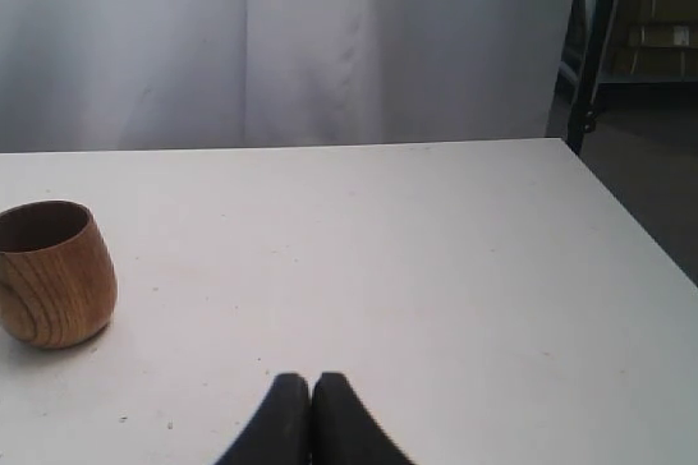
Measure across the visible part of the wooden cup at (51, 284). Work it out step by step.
Physical span ≈ 9.9 cm
Edge pixels: (31, 204), (67, 347)
Span in pixels = √((67 - 31)² + (347 - 204)²) = 147 px
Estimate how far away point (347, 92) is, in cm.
83.7
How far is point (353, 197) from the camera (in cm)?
60.8
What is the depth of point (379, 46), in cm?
81.5
